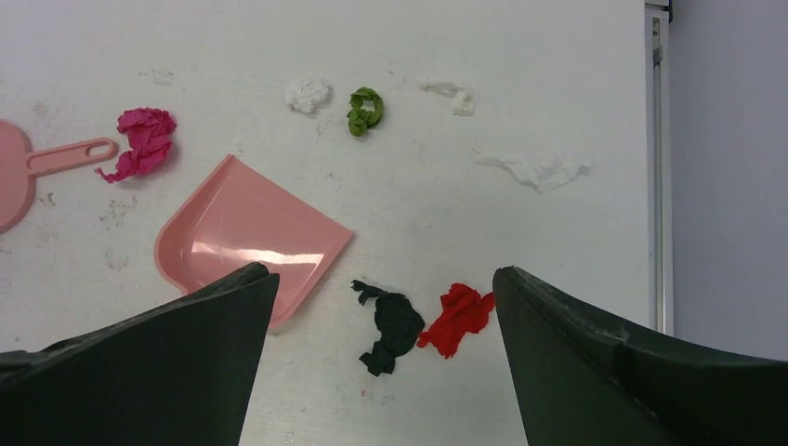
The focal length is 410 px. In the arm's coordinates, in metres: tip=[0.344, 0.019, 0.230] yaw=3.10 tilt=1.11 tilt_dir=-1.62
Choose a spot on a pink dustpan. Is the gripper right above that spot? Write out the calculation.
Pink dustpan: at (242, 223)
Spot straight below the gripper: (381, 299)
Gap right in the image: about -0.133 m
Gap up in the image: about 0.070 m
Image right, in the arm's axes = (cos(yaw), sin(yaw)) = (cos(3.10), sin(3.10)) = (-0.999, 0.042)
Image up, in the arm's axes = (-sin(yaw), cos(yaw)) = (-0.042, -0.999)
Move = gap right * image right + gap up * image up = -0.133 * (-0.999, 0.042) + 0.070 * (-0.042, -0.999) = (0.130, -0.076) m
Goal = tip + move = (0.344, 0.019) + (0.130, -0.076) = (0.474, -0.057) m
Distance to move = sqrt(0.130^2 + (-0.076)^2) = 0.151 m
Lined up (within 0.02 m)? 0.151 >= 0.02, so no
